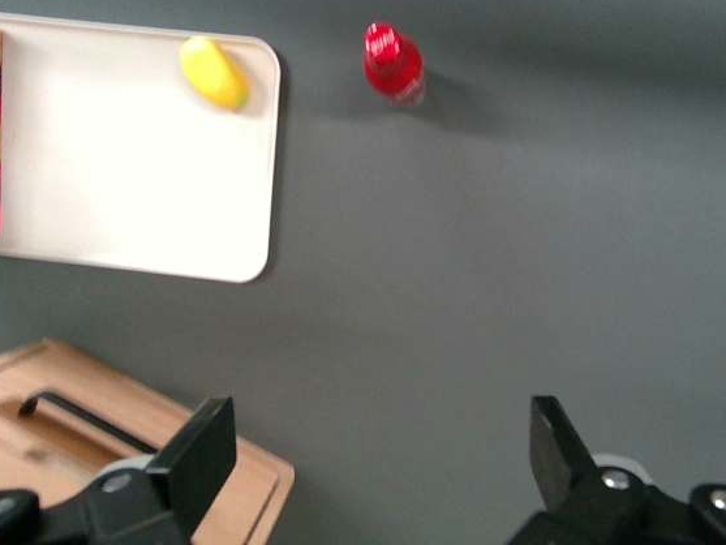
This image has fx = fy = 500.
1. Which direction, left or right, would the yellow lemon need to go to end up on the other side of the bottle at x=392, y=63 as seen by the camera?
Right.
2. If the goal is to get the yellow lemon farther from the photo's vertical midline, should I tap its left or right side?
Right.
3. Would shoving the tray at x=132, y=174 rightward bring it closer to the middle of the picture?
Yes.
